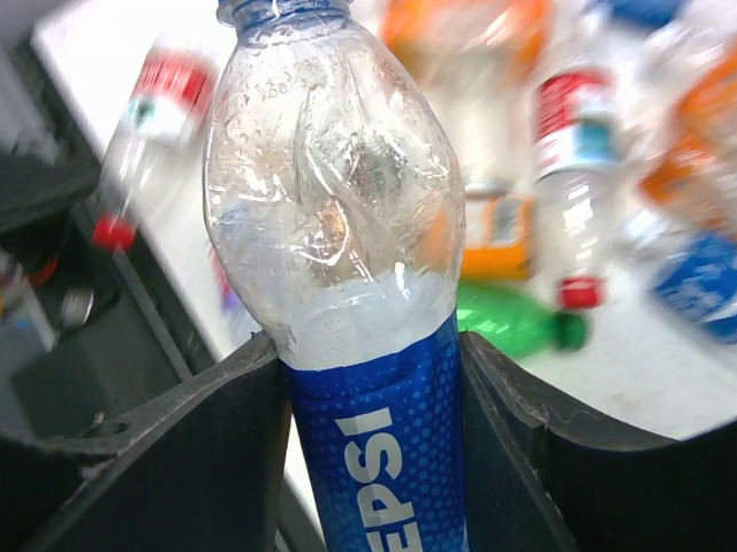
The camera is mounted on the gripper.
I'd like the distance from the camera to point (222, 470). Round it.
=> In this image, the depth of point (222, 470) is roughly 8 centimetres.
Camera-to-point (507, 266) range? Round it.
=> The distance between the camera and point (507, 266) comes out to 36 centimetres.
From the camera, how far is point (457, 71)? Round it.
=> The range from the camera to point (457, 71) is 44 centimetres.
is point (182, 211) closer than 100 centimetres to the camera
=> Yes
